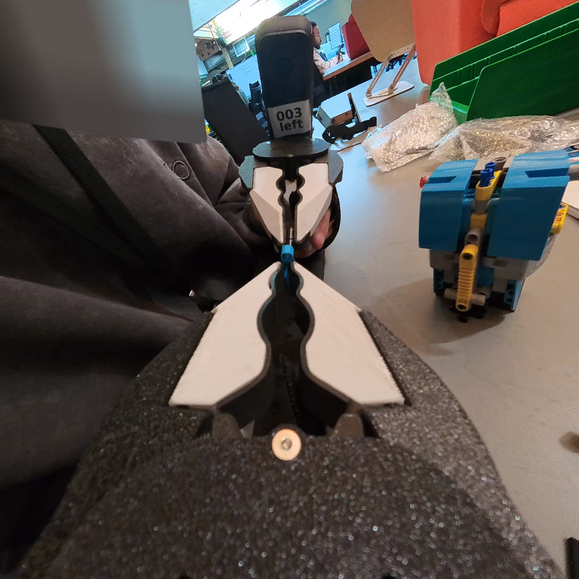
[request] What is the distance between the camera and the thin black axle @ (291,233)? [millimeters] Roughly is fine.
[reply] roughly 157 millimetres
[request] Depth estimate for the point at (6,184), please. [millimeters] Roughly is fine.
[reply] roughly 142 millimetres
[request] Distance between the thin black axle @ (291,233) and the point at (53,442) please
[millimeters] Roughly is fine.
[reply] roughly 183 millimetres
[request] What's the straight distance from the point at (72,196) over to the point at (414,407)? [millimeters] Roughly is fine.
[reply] roughly 230 millimetres
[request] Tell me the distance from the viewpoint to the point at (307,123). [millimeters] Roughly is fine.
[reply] roughly 239 millimetres
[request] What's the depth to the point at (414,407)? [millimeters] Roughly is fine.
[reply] roughly 63 millimetres
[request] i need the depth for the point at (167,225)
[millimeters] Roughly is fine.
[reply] roughly 231 millimetres
